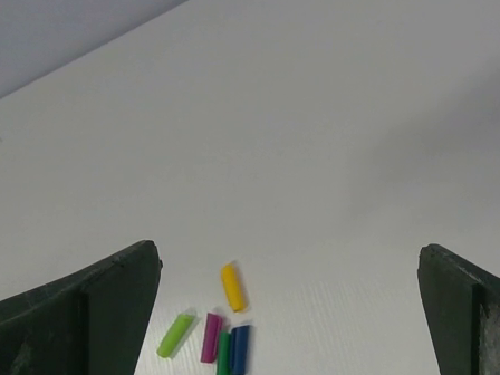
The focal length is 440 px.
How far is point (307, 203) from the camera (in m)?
0.405
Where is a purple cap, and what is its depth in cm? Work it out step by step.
Location: (213, 324)
Opposite edges: (207, 361), (215, 315)
Size in the image = √((215 − 207)² + (361 − 315)²) = 47 px
True size ≈ 3.9 cm
Depth = focal length × true size / size in the image = 440 × 3.9 / 47 = 36.5 cm
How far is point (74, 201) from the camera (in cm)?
49.0
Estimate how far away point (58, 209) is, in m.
0.493
